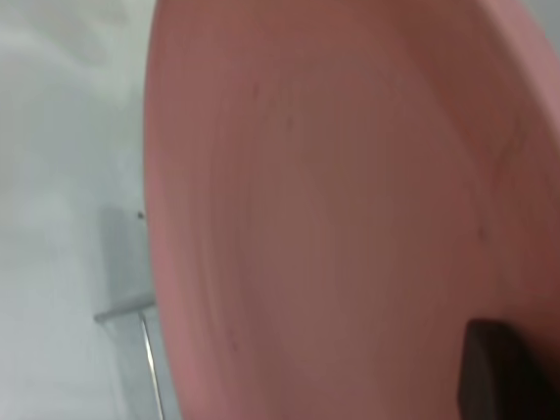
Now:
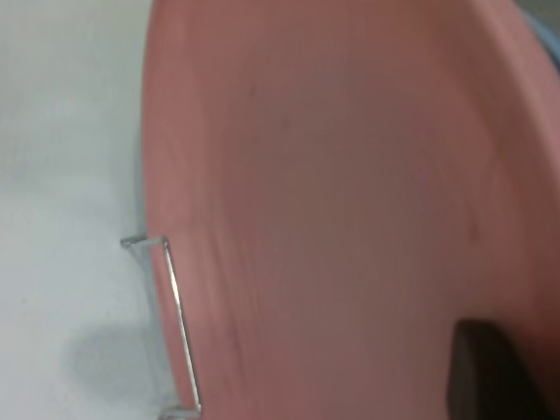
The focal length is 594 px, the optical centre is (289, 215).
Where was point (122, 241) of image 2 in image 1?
[96, 316]
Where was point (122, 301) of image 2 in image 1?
[95, 364]
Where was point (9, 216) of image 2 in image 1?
[4, 296]
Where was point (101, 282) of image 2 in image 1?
[78, 349]
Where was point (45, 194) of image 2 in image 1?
[34, 277]
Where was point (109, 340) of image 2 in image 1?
[83, 397]
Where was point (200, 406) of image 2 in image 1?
out of view
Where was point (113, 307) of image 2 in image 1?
[87, 370]
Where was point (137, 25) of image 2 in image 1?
[111, 141]
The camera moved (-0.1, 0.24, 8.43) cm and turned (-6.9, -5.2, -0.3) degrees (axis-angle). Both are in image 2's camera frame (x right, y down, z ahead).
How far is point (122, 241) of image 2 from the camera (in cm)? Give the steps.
Same point in image 1: (96, 316)
Lens distortion: small
With the camera's turn undone = (96, 316) rotated by (6.9, 5.2, 0.3) degrees = (156, 241)
Shift in x = 156 − 122 = 34 px
Pixels from centre = 156 − 289 = -133 px
Depth = (focal length × move right − pixels from centre × move ahead) ÷ shift = (594 × (-0.1) − (-133) × 8.43) ÷ 34 = (-59.4 − (-1121.19)) ÷ 34 = 1061.79 ÷ 34 = 31.2 cm
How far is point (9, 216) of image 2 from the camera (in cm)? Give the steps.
Same point in image 1: (4, 296)
Lens distortion: small
With the camera's turn undone = (4, 296) rotated by (6.9, 5.2, 0.3) degrees = (70, 221)
Shift in x = 70 − 9 = 61 px
Pixels from centre = 70 − 289 = -219 px
Depth = (focal length × move right − pixels from centre × move ahead) ÷ shift = (594 × (-0.1) − (-219) × 8.43) ÷ 61 = (-59.4 − (-1846.17)) ÷ 61 = 1786.77 ÷ 61 = 29.3 cm
